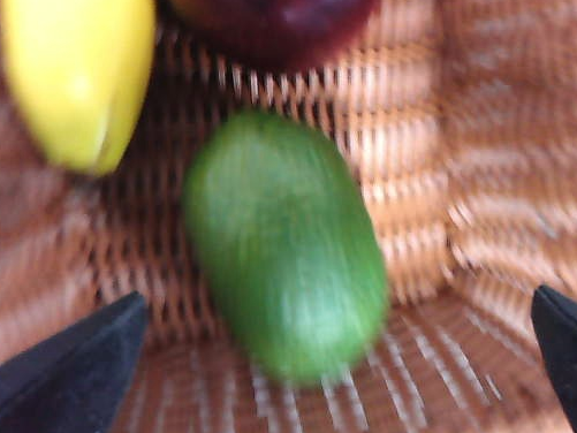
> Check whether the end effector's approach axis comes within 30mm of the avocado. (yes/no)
Yes.
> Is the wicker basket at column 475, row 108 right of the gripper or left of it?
right
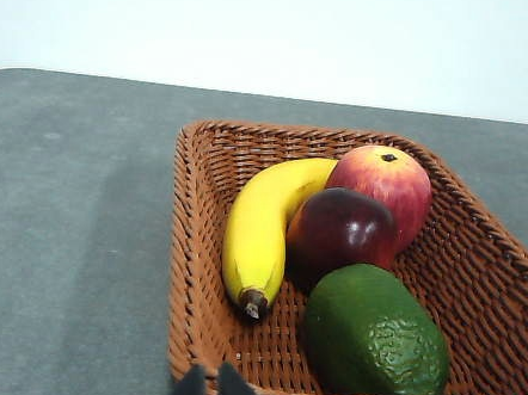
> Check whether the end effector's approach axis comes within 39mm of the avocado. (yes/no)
No.
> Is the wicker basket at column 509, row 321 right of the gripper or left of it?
right
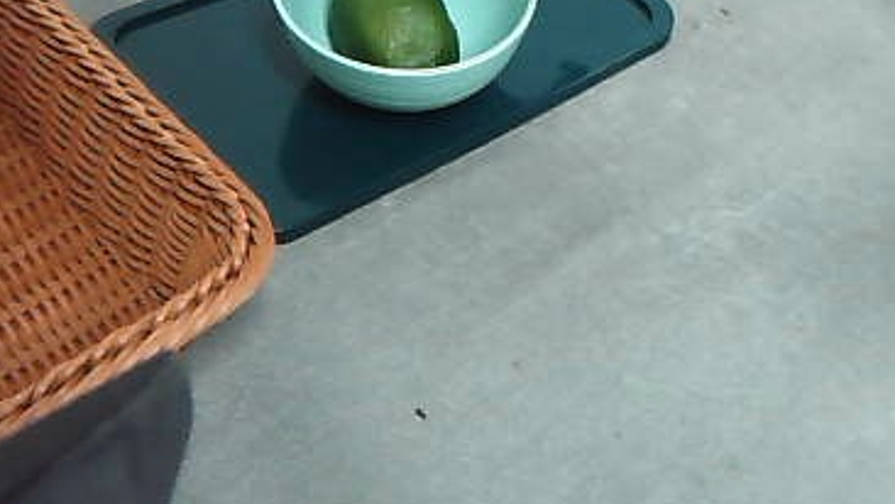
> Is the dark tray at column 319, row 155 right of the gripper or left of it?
left
